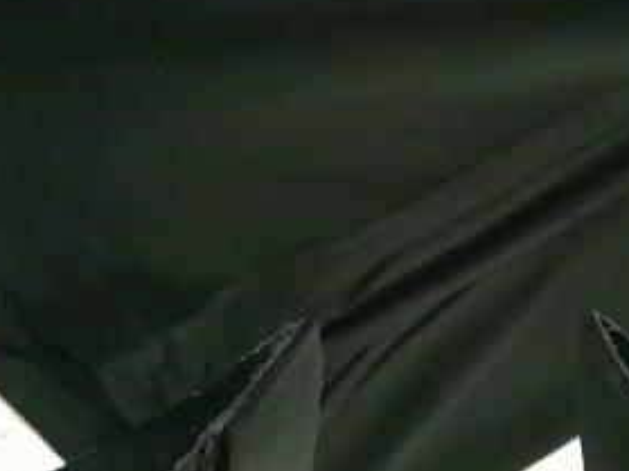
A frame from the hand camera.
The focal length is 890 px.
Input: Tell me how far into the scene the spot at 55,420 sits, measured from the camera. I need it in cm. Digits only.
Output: 23.3
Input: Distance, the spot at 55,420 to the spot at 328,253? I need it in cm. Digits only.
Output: 7.9
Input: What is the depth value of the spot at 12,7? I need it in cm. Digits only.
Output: 18.0
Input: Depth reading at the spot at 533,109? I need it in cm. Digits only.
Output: 22.9
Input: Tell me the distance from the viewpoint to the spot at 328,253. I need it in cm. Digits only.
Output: 23.0
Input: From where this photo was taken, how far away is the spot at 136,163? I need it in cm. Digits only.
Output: 20.5
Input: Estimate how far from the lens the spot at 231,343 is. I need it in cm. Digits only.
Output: 23.3
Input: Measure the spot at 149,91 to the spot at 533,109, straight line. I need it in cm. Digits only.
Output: 9.8
